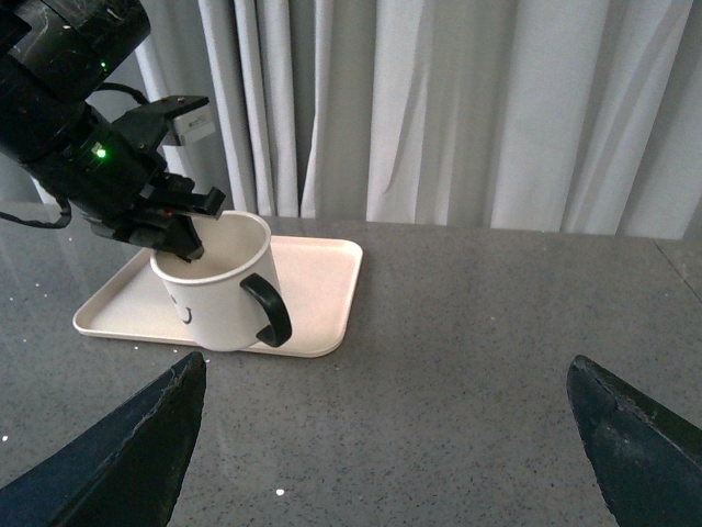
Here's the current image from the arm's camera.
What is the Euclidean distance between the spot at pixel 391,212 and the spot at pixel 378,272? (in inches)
Roughly 5.6in.
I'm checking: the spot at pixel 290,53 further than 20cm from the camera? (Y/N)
Y.
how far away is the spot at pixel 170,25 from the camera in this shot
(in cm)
Roughly 58.8cm.
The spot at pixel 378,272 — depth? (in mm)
Roughly 563mm.
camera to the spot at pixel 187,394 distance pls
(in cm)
Roughly 8.7cm.
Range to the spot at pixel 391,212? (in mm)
Roughly 669mm.
